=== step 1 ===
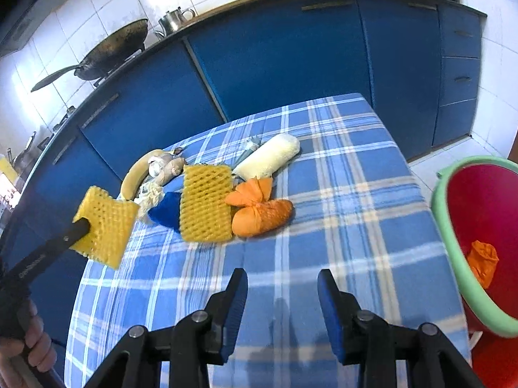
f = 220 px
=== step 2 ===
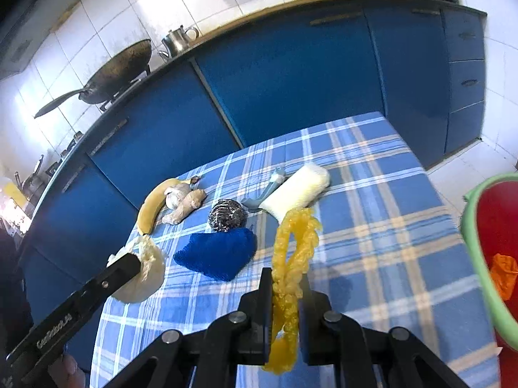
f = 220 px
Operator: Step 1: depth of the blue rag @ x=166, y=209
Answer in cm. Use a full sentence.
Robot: The estimated depth of the blue rag @ x=166, y=209 from the camera is 22.0 cm.
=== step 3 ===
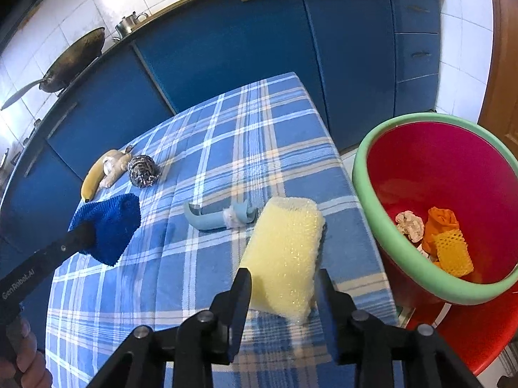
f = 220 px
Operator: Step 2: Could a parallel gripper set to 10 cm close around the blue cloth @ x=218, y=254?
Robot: yes
